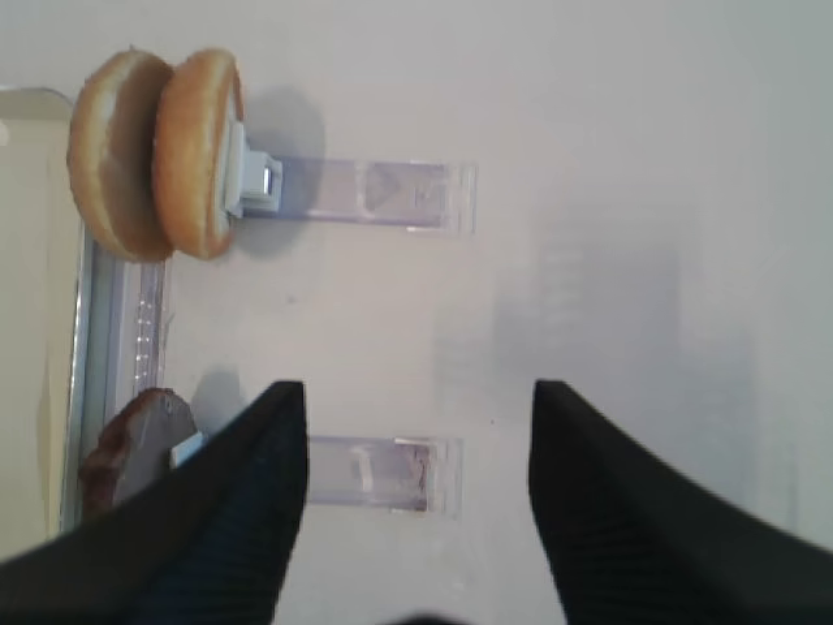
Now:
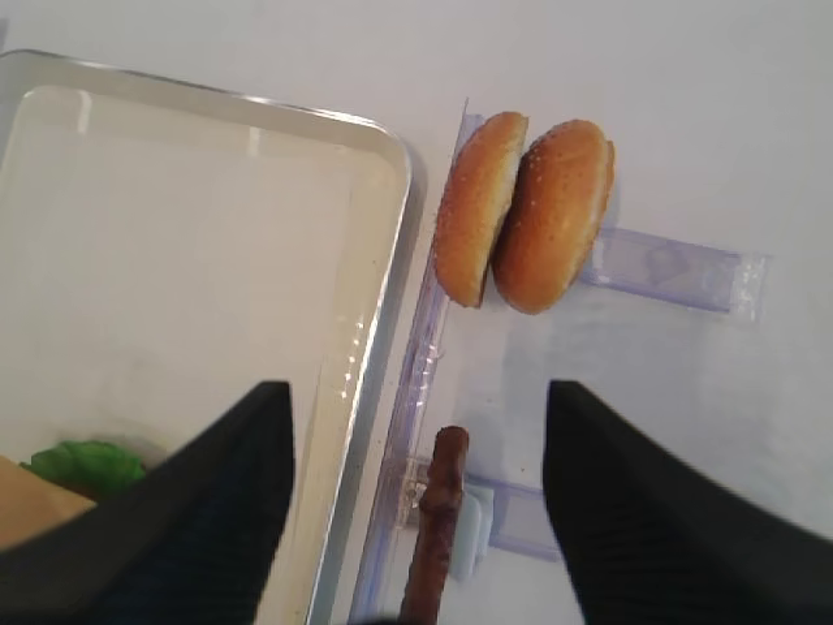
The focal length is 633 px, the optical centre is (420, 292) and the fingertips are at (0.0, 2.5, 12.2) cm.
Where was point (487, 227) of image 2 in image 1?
[90, 174]
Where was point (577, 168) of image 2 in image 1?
[184, 99]
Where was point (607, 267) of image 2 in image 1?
[317, 199]
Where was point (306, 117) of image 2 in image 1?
out of view
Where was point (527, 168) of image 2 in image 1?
[156, 106]
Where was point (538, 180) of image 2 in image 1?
[157, 117]
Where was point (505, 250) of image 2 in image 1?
[152, 197]
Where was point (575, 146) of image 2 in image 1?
[186, 76]
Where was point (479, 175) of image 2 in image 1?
[81, 121]
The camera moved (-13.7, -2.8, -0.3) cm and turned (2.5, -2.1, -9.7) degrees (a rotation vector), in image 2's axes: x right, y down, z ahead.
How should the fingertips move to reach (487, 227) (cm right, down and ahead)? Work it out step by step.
Match in image 1: (90, 174)
Lens distortion: small
With the camera's turn undone = (90, 174) rotated by (-2.5, 2.1, 9.7) degrees = (143, 154)
Disparity in x = 143 − 487 = -344 px
Pixels from centre = 143 − 420 = -277 px
Depth = (focal length × move right − pixels from centre × move ahead) ÷ disparity = (633 × (-13.7) − (-277) × (-0.3)) ÷ (-344) = (-8672.1 − 83.1) ÷ (-344) = -8755.2 ÷ (-344) = 25.5 cm
Right of the camera = (x − centre x) × depth ÷ focal length = (487 − 420) × 25.5 ÷ 633 = 2.7 cm
Down from the camera = (y − centre y) × depth ÷ focal length = (227 − 292) × 25.5 ÷ 633 = -2.6 cm
Offset = (right, down, depth) − fingertips = (2.7, -2.6, 25.5) − (0.0, 2.5, 12.2) = (2.7, -5.1, 13.3) cm
Between the fingers? no
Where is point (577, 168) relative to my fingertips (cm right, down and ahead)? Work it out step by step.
Match in image 1: (184, 99)
Lens distortion: small
With the camera's turn undone = (184, 99) rotated by (-2.5, 2.1, 9.7) degrees = (245, 97)
Disparity in x = 245 − 577 = -332 px
Pixels from centre = 245 − 420 = -175 px
Depth = (focal length × move right − pixels from centre × move ahead) ÷ disparity = (633 × (-13.7) − (-175) × (-0.3)) ÷ (-332) = (-8672.1 − 52.5) ÷ (-332) = -8724.6 ÷ (-332) = 26.3 cm
Right of the camera = (x − centre x) × depth ÷ focal length = (577 − 420) × 26.3 ÷ 633 = 6.5 cm
Down from the camera = (y − centre y) × depth ÷ focal length = (168 − 292) × 26.3 ÷ 633 = -5.2 cm
Offset = (right, down, depth) − fingertips = (6.5, -5.2, 26.3) − (0.0, 2.5, 12.2) = (6.5, -7.7, 14.1) cm
Between the fingers? no
